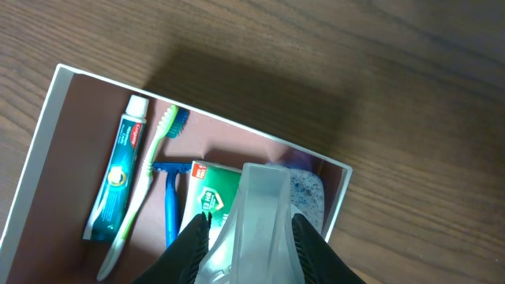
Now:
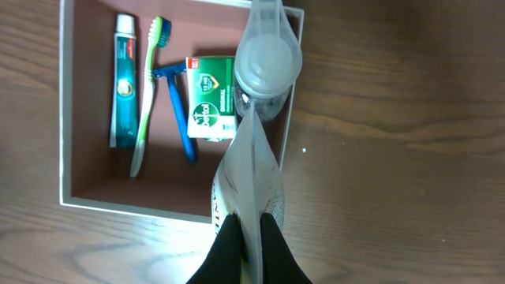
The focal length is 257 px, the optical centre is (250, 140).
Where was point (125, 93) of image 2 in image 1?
[116, 182]
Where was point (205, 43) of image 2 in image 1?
[223, 143]
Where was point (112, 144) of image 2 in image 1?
[86, 236]
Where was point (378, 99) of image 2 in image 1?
[442, 269]
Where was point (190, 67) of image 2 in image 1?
[194, 175]
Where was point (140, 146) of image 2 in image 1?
[117, 246]
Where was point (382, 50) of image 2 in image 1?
[457, 204]
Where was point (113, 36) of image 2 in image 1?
[120, 117]
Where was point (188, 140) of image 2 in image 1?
hidden
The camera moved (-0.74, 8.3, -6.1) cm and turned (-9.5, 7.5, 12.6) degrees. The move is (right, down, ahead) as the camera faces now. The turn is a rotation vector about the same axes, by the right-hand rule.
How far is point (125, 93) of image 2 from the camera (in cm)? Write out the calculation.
In image 1: (116, 182)
Lens distortion: small
Without the rotation = (116, 182) rotated by (9.5, -7.5, -12.6) degrees = (83, 174)
Disparity in y = 174 − 93 = 81 px
Pixels from centre = 174 − 140 = 34 px
Depth = (focal length × move down − pixels from centre × move ahead) ÷ disparity = (257 × 8.3 − 34 × (-6.1)) ÷ 81 = (2133.1 − (-207.4)) ÷ 81 = 2340.5 ÷ 81 = 28.9 cm
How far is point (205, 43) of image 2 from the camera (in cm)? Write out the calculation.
In image 1: (223, 143)
Lens distortion: small
Without the rotation = (223, 143) rotated by (9.5, -7.5, -12.6) degrees = (185, 110)
Disparity in y = 110 − 43 = 67 px
Pixels from centre = 110 − 140 = -30 px
Depth = (focal length × move down − pixels from centre × move ahead) ÷ disparity = (257 × 8.3 − (-30) × (-6.1)) ÷ 67 = (2133.1 − 183) ÷ 67 = 1950.1 ÷ 67 = 29.1 cm
